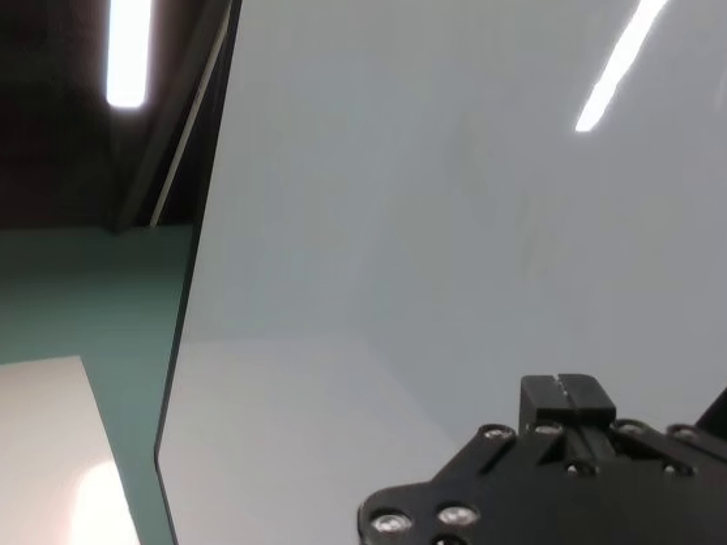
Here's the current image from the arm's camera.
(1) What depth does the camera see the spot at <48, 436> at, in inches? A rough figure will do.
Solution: ~64 in
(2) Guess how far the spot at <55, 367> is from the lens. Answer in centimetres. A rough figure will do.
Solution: ~181 cm
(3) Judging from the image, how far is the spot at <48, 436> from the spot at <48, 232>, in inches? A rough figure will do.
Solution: ~37 in
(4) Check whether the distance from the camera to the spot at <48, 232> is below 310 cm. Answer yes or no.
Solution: yes
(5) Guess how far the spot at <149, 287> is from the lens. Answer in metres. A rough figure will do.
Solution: ~2.27 m
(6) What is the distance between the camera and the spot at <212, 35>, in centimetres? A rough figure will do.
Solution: ~209 cm
